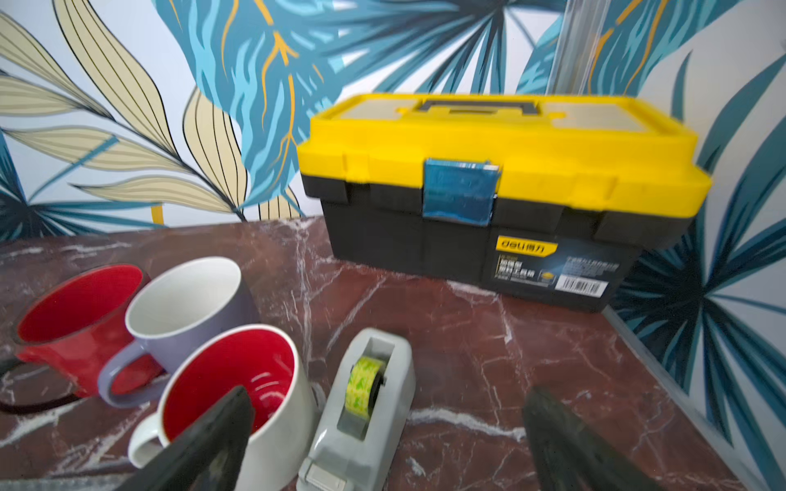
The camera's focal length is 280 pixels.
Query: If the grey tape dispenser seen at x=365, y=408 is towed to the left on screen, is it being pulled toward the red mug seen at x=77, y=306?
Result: Yes.
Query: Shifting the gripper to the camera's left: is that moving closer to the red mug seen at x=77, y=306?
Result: Yes.
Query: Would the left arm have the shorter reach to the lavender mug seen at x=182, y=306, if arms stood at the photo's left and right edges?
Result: Yes.
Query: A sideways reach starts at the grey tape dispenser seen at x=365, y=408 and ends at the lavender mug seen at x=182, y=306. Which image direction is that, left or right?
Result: Left.
